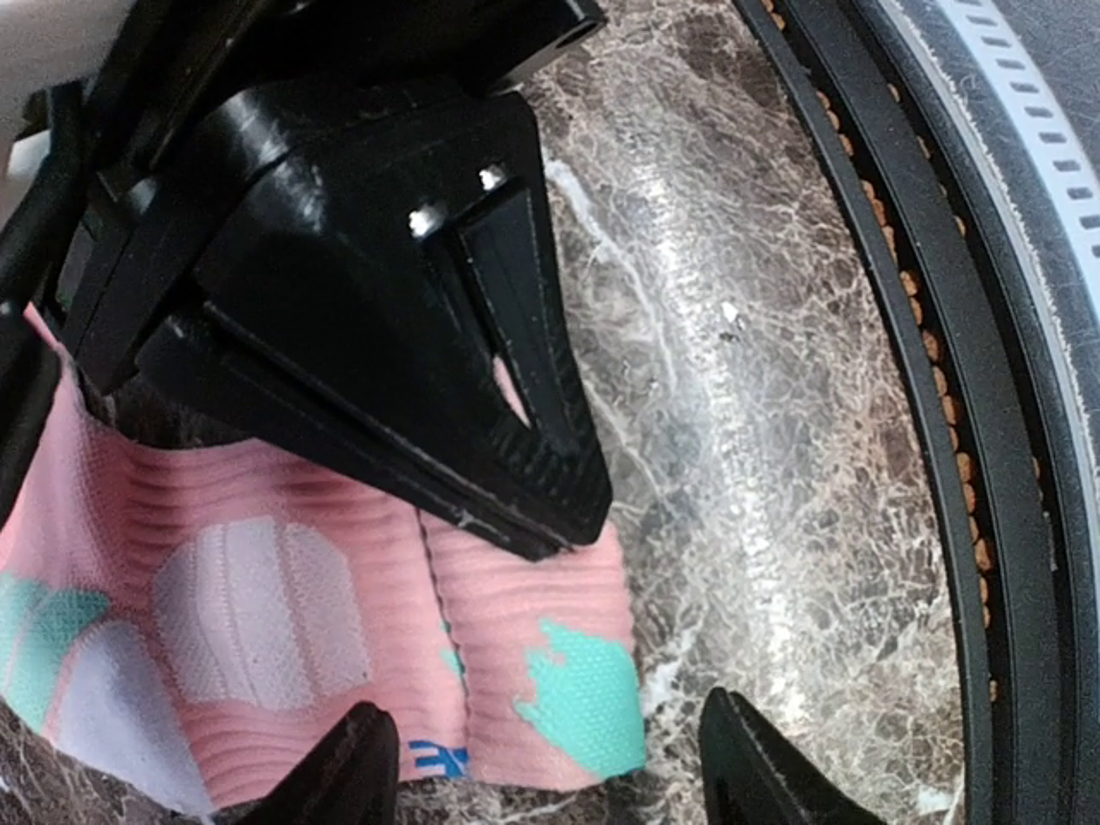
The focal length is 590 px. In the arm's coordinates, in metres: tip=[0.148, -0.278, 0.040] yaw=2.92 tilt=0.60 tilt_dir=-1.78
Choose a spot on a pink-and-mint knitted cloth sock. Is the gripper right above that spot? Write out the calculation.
Pink-and-mint knitted cloth sock: pixel (203, 602)
Where the gripper would land: (549, 727)
Offset right in the image ≈ -0.078 m
Offset up in the image ≈ 0.017 m
Image right, in the arm's axes = (cos(yaw), sin(yaw)) = (cos(2.92), sin(2.92)) = (-0.976, 0.220)
Image up, in the arm's axes = (-sin(yaw), cos(yaw)) = (-0.220, -0.976)
Move = offset right * image right + offset up * image up = -0.078 * (-0.976, 0.220) + 0.017 * (-0.220, -0.976) = (0.072, -0.034) m
Goal = tip + move = (0.148, -0.278) + (0.072, -0.034) = (0.220, -0.312) m
Length of the move = sqrt(0.072^2 + (-0.034)^2) = 0.080 m
Lined up (within 0.02 m)? 0.080 >= 0.02, so no
